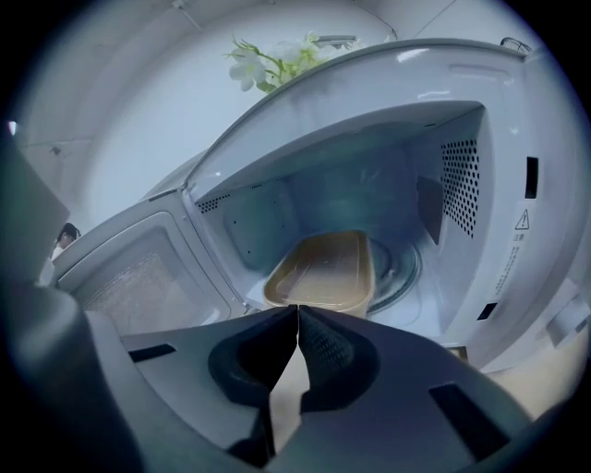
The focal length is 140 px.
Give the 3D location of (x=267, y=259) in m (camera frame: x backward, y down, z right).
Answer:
(-0.300, 0.049, -0.068)

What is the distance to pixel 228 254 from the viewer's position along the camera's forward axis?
8.69 inches

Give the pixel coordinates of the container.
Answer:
(323, 271)

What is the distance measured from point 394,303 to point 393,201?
21.6cm

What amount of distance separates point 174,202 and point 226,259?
118 millimetres

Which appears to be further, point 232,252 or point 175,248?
point 232,252

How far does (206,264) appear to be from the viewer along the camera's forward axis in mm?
194

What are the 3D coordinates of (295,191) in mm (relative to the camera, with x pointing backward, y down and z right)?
(-363, -121, -8)

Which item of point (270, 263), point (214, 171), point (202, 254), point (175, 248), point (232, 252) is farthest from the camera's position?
point (270, 263)

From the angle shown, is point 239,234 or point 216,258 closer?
point 216,258

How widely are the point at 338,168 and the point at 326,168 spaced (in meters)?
0.027

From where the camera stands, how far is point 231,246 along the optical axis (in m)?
0.227

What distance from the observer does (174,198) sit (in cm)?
15.5

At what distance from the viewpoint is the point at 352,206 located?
0.320m

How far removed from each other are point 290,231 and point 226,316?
9.78 inches

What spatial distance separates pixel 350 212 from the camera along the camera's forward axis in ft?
1.083

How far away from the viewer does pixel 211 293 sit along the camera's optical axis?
197mm

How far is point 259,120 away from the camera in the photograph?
7.1 cm
